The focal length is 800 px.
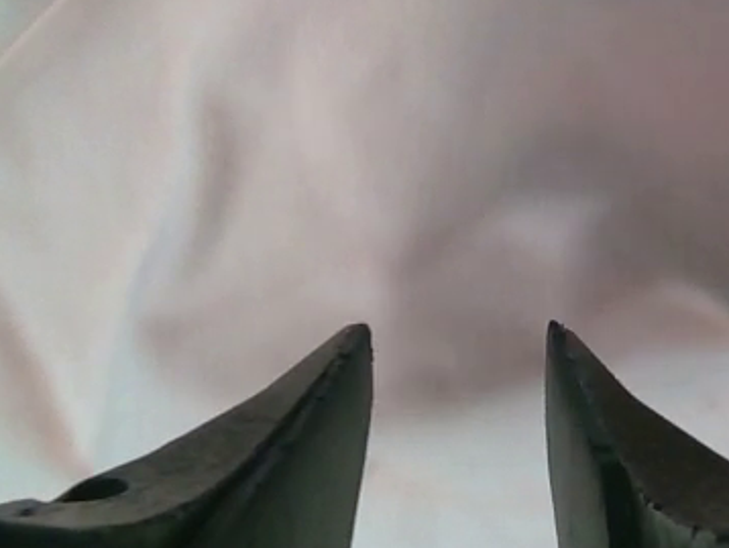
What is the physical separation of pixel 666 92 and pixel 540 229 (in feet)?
0.120

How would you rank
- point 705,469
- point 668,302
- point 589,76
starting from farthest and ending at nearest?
point 668,302, point 589,76, point 705,469

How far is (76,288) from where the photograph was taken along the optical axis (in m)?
0.188

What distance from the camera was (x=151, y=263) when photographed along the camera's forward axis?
0.180 meters

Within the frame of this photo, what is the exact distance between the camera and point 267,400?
110mm

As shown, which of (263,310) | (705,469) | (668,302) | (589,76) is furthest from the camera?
(263,310)

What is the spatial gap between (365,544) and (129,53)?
0.144 metres

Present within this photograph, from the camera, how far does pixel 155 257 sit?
0.178 meters

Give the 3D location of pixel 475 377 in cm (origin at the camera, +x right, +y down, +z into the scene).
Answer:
(2.6, 2.4, 18.2)

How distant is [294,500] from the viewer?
0.096 metres

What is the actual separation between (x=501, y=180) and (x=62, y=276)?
100 millimetres

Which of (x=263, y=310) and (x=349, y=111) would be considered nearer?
(x=349, y=111)

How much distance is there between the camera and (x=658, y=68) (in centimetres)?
13.2

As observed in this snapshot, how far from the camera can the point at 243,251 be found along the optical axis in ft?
0.569

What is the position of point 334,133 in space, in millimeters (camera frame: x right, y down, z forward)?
(-5, -27, 152)

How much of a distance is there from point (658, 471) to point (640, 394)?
4.04 inches

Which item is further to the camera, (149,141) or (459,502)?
(459,502)

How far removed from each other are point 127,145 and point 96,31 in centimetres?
2.3

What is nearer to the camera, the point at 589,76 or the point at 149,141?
the point at 589,76

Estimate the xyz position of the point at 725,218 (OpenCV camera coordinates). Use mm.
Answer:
(70, -11, 146)

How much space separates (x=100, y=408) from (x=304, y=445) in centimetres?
12.6

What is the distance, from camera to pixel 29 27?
15.2 centimetres

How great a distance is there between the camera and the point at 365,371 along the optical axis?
145 millimetres
